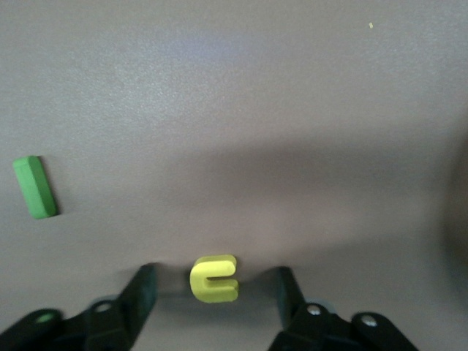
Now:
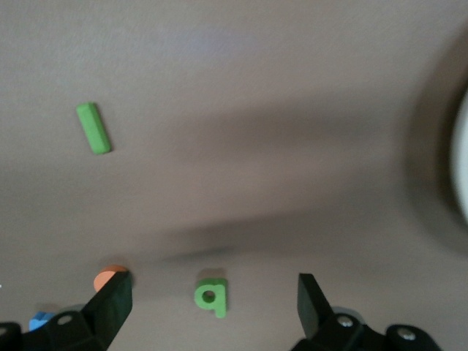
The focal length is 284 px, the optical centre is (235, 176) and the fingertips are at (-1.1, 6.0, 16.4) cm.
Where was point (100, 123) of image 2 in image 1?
[44, 181]
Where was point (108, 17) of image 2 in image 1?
[69, 51]
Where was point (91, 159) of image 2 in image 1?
[30, 224]
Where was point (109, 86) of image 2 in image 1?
[57, 135]
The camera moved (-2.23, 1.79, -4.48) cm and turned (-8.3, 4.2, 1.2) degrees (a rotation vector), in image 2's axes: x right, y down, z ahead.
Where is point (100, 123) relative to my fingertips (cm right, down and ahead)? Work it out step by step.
In image 1: (44, 181)
Lens distortion: small
Corrected for the turn = (44, 181) rotated by (8.3, -4.2, -1.2) degrees = (10, 143)
Parallax in x = 10 − 100 = -90 px
Pixels from centre = 10 − 235 = -225 px
Depth = (focal length × move right − pixels from centre × move ahead) ÷ parallax = (284 × (-2.23) − (-225) × (-4.48)) ÷ (-90) = (-633.32 − 1008) ÷ (-90) = -1641.32 ÷ (-90) = 18.2 cm
Right of the camera = (x − centre x) × depth ÷ focal length = (100 − 235) × 18.2 ÷ 284 = -8.7 cm
Down from the camera = (y − centre y) × depth ÷ focal length = (123 − 176) × 18.2 ÷ 284 = -3.4 cm
From the fingertips = (right, down, depth) − fingertips = (-8.7, -3.4, 18.2) − (-1.1, 6.0, 16.4) = (-7.6, -9.4, 1.8) cm
Would closing now pinch that exact spot? no
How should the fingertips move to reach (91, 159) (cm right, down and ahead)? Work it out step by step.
In image 1: (30, 224)
Lens distortion: small
Corrected for the turn = (30, 224) rotated by (8.3, -4.2, -1.2) degrees = (1, 189)
Parallax in x = 1 − 91 = -90 px
Pixels from centre = 1 − 235 = -234 px
Depth = (focal length × move right − pixels from centre × move ahead) ÷ parallax = (284 × (-2.23) − (-234) × (-4.48)) ÷ (-90) = (-633.32 − 1048.32) ÷ (-90) = -1681.64 ÷ (-90) = 18.7 cm
Right of the camera = (x − centre x) × depth ÷ focal length = (91 − 235) × 18.7 ÷ 284 = -9.5 cm
Down from the camera = (y − centre y) × depth ÷ focal length = (159 − 176) × 18.7 ÷ 284 = -1.1 cm
From the fingertips = (right, down, depth) − fingertips = (-9.5, -1.1, 18.7) − (-1.1, 6.0, 16.4) = (-8.4, -7.1, 2.3) cm
Would closing now pinch that exact spot? no
